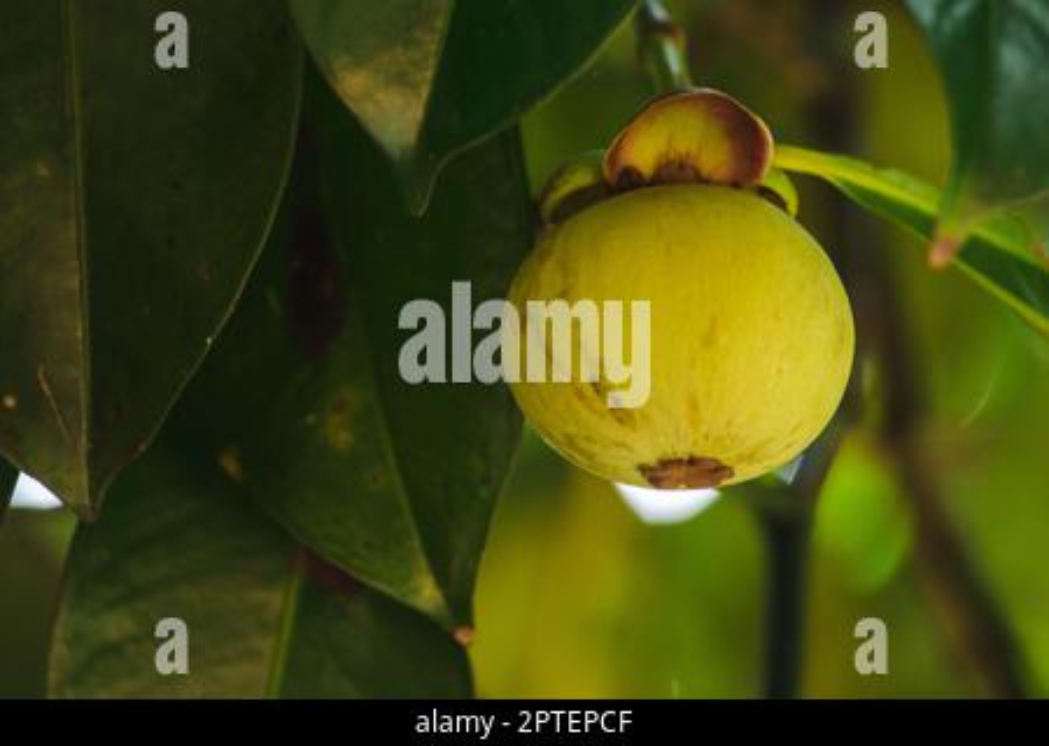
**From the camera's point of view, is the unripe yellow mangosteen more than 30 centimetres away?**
Yes

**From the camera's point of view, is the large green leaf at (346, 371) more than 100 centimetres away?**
No

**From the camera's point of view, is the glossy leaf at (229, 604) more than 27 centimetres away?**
Yes

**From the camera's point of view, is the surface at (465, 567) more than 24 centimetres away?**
Yes

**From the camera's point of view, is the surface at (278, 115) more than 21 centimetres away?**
Yes

